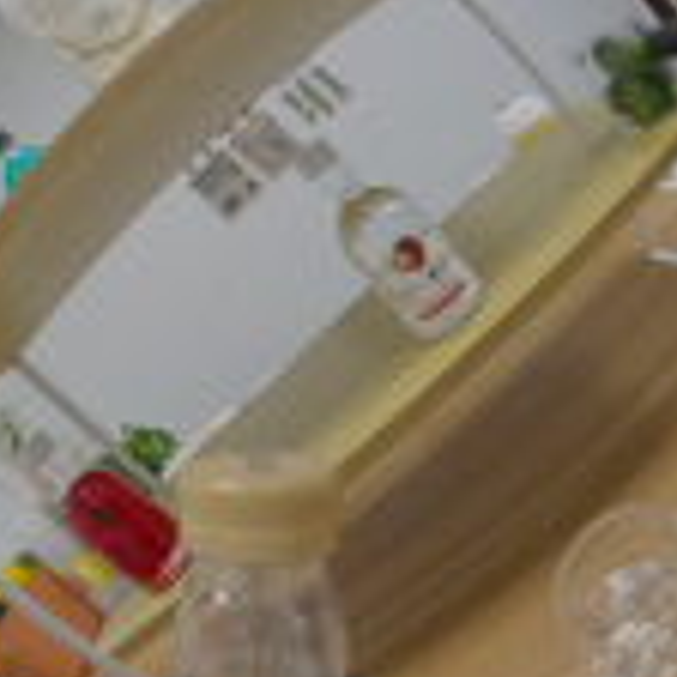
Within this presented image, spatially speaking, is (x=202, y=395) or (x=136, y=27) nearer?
(x=136, y=27)

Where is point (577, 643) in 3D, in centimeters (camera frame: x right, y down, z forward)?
(9.2, 10.3, 15.3)

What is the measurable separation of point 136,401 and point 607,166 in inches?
81.62

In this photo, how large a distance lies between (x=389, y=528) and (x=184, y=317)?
1.728 meters

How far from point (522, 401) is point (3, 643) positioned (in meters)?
0.696

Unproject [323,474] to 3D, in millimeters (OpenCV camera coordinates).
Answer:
(-2, 25, 96)

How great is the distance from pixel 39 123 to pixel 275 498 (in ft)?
7.354

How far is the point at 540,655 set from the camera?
0.230 meters

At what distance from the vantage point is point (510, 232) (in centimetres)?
27.0

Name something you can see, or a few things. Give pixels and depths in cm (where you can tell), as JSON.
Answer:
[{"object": "glass cup", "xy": [643, 619]}, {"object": "red can", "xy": [123, 522], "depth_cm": 22.2}]

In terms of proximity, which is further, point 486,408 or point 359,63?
point 359,63

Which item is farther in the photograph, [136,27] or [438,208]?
[438,208]

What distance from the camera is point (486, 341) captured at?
20.9 cm

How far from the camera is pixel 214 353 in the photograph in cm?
205.3

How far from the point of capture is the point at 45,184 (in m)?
0.172

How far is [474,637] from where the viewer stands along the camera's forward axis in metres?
0.272

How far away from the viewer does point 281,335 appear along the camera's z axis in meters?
2.076

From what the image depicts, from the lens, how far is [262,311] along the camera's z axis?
6.719ft
